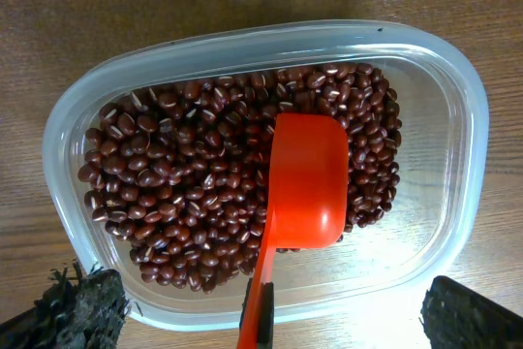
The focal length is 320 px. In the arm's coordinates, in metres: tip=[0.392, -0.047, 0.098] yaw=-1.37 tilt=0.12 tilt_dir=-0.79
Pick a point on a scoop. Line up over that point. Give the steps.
Scoop: pixel (308, 171)
Spot straight below the gripper: (268, 214)
Gap right in the image: about 0.014 m
Gap up in the image: about 0.026 m
Image right, in the arm's axes = (cos(yaw), sin(yaw)) = (cos(-1.37), sin(-1.37)) = (0.199, -0.980)
Image up, in the arm's axes = (-sin(yaw), cos(yaw)) = (0.980, 0.199)
Move = gap right * image right + gap up * image up = 0.014 * (0.199, -0.980) + 0.026 * (0.980, 0.199) = (0.028, -0.009) m
Goal = tip + move = (0.392, -0.047) + (0.028, -0.009) = (0.420, -0.056) m
Distance to move = sqrt(0.028^2 + (-0.009)^2) = 0.029 m
Lined up before moving (within 0.02 m)? 0.029 >= 0.02, so no
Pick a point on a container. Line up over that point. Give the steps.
Container: pixel (384, 265)
Spot straight below the gripper: (268, 214)
Gap right in the image: about 0.087 m
Gap up in the image: about -0.078 m
Image right, in the arm's axes = (cos(yaw), sin(yaw)) = (cos(-1.37), sin(-1.37)) = (0.199, -0.980)
Image up, in the arm's axes = (-sin(yaw), cos(yaw)) = (0.980, 0.199)
Move = gap right * image right + gap up * image up = 0.087 * (0.199, -0.980) + (-0.078) * (0.980, 0.199) = (-0.059, -0.101) m
Goal = tip + move = (0.392, -0.047) + (-0.059, -0.101) = (0.333, -0.148) m
Distance to move = sqrt((-0.059)^2 + (-0.101)^2) = 0.117 m
Lined up before moving (within 0.02 m)? 0.117 >= 0.02, so no
